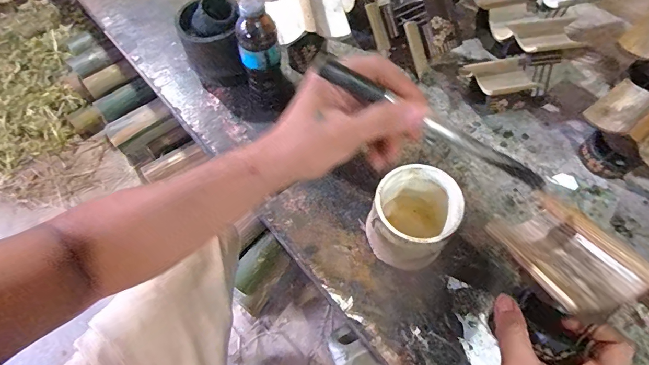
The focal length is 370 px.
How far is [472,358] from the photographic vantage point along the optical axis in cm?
44.3

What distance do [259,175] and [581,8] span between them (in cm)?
72.5

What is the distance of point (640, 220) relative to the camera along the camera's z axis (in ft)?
1.675

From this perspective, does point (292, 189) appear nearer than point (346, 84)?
No

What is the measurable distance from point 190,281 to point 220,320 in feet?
0.251

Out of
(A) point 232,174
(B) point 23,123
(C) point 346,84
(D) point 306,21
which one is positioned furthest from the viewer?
(B) point 23,123

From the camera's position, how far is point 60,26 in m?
1.288

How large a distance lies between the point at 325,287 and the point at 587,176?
42.3cm

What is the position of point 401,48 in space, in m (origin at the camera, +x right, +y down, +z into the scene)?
(0.136, -0.238, 0.657)

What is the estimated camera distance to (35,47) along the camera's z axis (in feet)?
3.992

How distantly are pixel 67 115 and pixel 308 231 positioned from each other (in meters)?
1.085

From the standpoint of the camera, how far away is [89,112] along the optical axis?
119.3 centimetres

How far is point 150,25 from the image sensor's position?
698 millimetres

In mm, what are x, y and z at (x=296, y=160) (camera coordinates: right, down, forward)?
(-22, -17, 295)

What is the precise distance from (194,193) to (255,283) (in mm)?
664

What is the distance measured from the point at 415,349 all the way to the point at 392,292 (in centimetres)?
7.1

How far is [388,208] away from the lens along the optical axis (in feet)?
1.591

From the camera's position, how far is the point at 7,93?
1171 millimetres

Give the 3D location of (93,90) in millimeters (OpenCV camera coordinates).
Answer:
(-623, -248, 992)

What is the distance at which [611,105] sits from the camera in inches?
19.42

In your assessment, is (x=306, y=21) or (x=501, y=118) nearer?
(x=306, y=21)

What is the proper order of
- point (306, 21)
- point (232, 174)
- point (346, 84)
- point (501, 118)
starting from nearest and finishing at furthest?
point (346, 84) < point (232, 174) < point (306, 21) < point (501, 118)

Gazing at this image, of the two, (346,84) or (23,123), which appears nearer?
(346,84)
